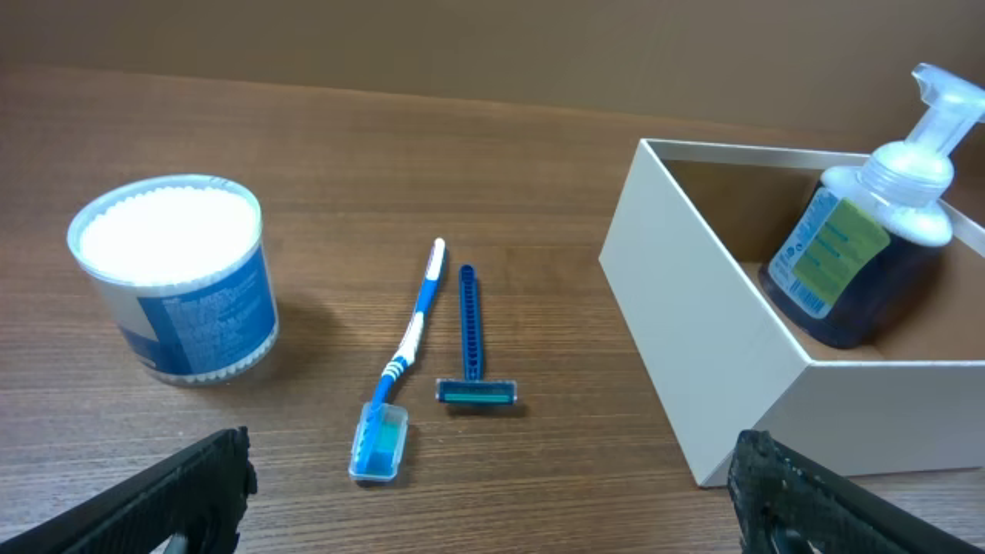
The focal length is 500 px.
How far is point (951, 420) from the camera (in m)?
0.237
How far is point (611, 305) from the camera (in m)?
0.356
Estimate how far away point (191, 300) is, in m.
0.226
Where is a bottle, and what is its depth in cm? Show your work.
Location: (870, 237)
Opposite edges: (843, 167), (940, 252)
Apparent span = sqrt((940 - 843)^2 + (252 - 167)^2) = 129 px
Actual span: about 7.7 cm
Distance = focal length * actual span / apparent span = 500 * 7.7 / 129 = 29.8 cm
